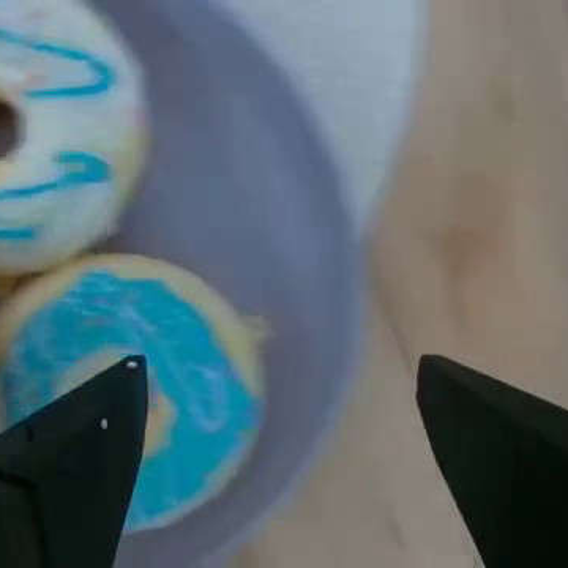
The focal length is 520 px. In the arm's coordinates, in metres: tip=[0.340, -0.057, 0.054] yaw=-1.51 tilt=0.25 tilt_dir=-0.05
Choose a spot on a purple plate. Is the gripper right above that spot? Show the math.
Purple plate: pixel (321, 269)
Where the gripper would land: (265, 332)
Gap right in the picture ~ 0.016 m
Gap up in the picture ~ 0.019 m
Picture right, in the arm's axes = (cos(yaw), sin(yaw)) = (cos(-1.51), sin(-1.51)) = (0.061, -0.998)
Picture up, in the arm's axes = (-sin(yaw), cos(yaw)) = (0.998, 0.061)
Move = gap right * picture right + gap up * picture up = 0.016 * (0.061, -0.998) + 0.019 * (0.998, 0.061) = (0.020, -0.015) m
Target = tip + move = (0.340, -0.057) + (0.020, -0.015) = (0.360, -0.072) m
Length of the move = sqrt(0.020**2 + (-0.015)**2) = 0.025 m
Lined up (within 0.02 m)? 0.025 >= 0.02, so no
